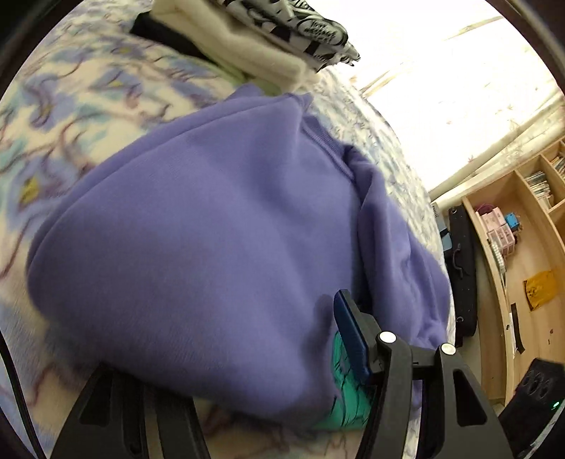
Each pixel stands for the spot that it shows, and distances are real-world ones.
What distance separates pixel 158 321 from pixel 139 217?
35mm

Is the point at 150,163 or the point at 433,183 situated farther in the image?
the point at 433,183

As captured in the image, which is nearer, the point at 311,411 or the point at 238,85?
the point at 311,411

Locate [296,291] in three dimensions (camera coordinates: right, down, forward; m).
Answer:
(0.007, 0.031, 0.108)

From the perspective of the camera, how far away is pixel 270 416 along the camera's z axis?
7.0 cm

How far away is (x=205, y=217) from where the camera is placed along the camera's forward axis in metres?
0.085

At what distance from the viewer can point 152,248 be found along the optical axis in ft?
0.209

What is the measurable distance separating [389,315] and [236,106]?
0.169m

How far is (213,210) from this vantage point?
0.089 m

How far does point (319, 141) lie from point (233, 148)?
11.4 centimetres

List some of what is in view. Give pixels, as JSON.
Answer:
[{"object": "black-and-white garment", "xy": [303, 27]}]

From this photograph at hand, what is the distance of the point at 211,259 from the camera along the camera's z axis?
0.257 feet

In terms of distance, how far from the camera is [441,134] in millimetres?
968

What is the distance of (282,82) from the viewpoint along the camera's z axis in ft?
0.739

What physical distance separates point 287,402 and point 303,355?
26 millimetres

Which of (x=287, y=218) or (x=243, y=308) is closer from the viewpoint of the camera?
(x=243, y=308)

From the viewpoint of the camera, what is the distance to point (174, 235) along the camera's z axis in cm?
7.1

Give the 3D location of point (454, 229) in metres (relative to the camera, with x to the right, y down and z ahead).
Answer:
(0.978, -0.011, 0.962)
